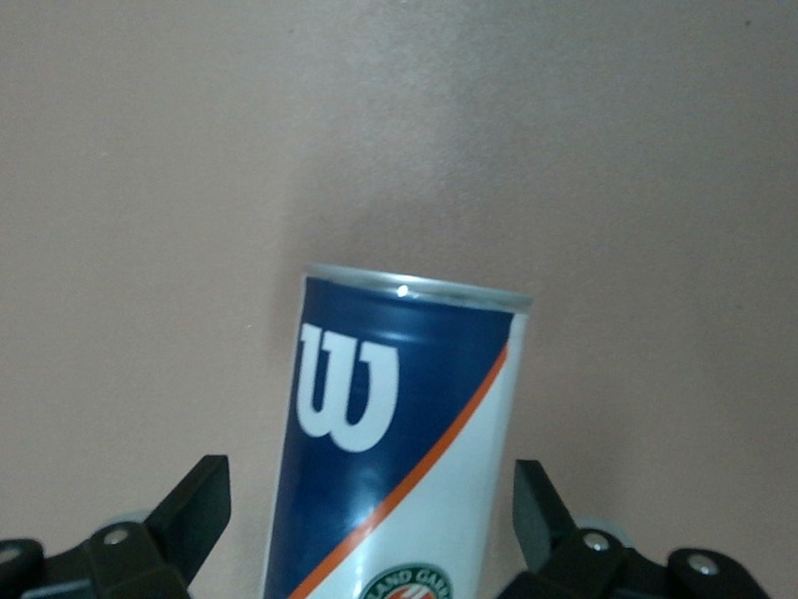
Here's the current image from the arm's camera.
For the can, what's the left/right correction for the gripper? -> 1.0 cm right
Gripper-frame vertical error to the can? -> 3.0 cm up
